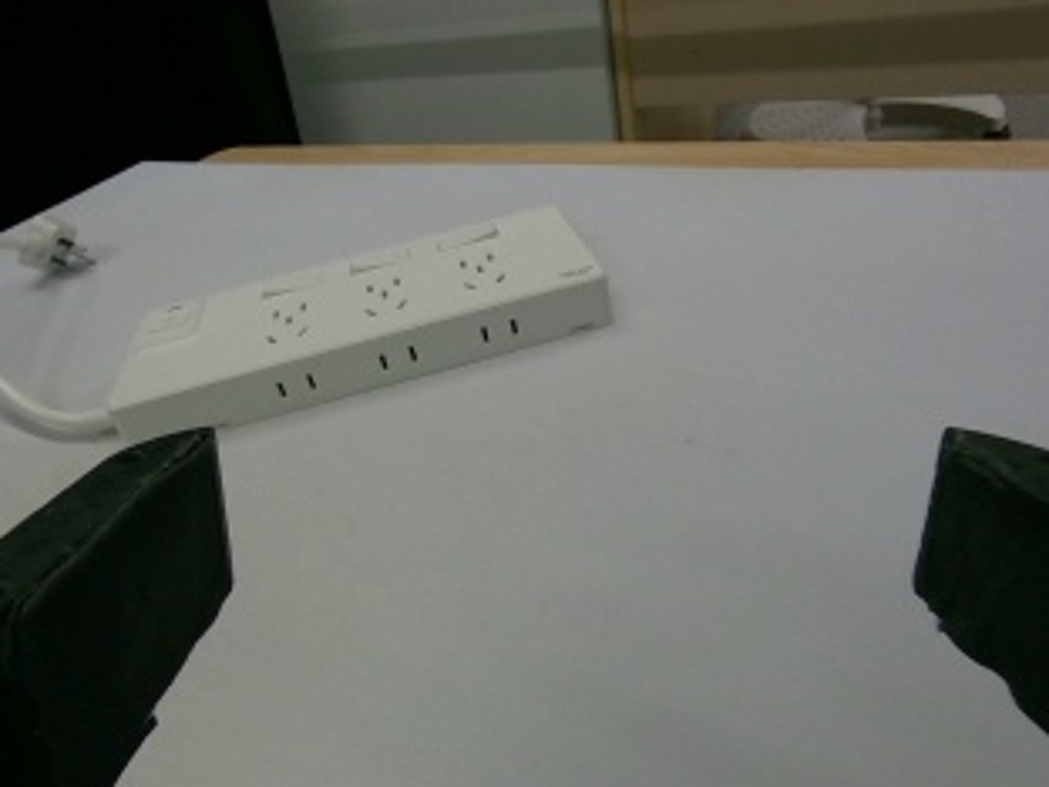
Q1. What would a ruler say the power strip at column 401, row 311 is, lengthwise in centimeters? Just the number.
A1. 20.8

